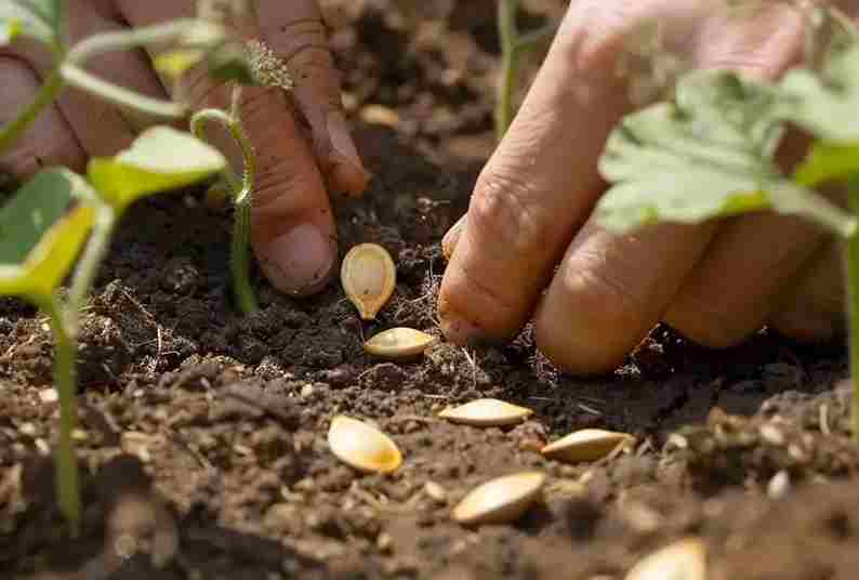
### How distant is the pumpkin seed at (500, 499) from pixel (835, 434)? Reply in plain English.
Just about 5.8 cm.

### Which sits further from the lens, the seed with pointed tip at (486, 413) or the green seedling leaf at (154, 166)? Reply in plain English.
The seed with pointed tip is the farther one.

### Checking: how far is the green stem at (65, 413) from my camera right now? Reply in plain English.
Its depth is about 28.8 cm.

### How far is pixel (835, 434) from where the picture was taken? Reply in plain English.
It's about 30.7 cm away.

### From this vantage point, how far off is the pumpkin seed at (500, 499)? Reply in plain English.
Somewhere near 31.0 cm.

